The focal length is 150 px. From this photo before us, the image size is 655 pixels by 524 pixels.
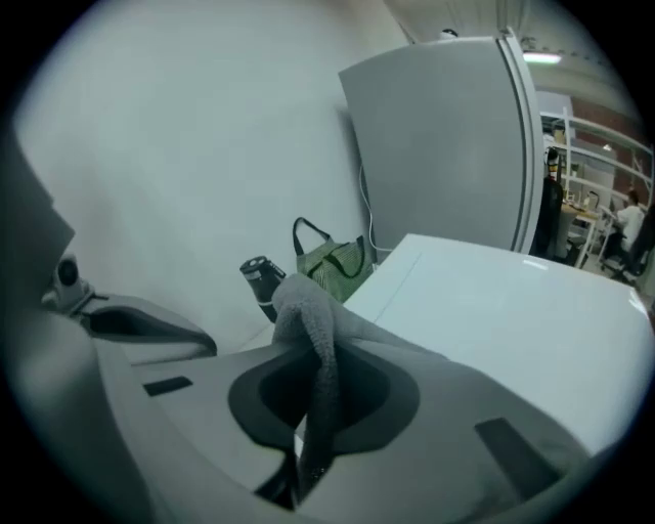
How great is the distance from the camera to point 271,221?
474 mm

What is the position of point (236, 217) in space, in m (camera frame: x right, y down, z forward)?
(-0.266, -0.130, 0.401)

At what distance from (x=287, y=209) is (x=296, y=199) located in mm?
52

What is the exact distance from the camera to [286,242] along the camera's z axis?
525mm

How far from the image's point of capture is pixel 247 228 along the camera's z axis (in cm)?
42.8

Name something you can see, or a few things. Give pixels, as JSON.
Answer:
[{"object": "tall grey cabinet", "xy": [450, 144]}, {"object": "grey cloth", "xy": [302, 302]}]

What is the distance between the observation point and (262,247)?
0.47m

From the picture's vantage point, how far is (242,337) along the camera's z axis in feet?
1.54

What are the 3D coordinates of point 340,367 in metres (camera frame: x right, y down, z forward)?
(0.008, 0.069, 0.089)

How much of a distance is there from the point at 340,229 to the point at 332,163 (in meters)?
0.29

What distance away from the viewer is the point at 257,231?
45.1 centimetres

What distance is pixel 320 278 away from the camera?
0.45 meters

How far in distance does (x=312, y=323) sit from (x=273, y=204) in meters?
0.46

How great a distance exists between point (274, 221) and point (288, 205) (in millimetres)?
74

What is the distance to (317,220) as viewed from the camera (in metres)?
0.59
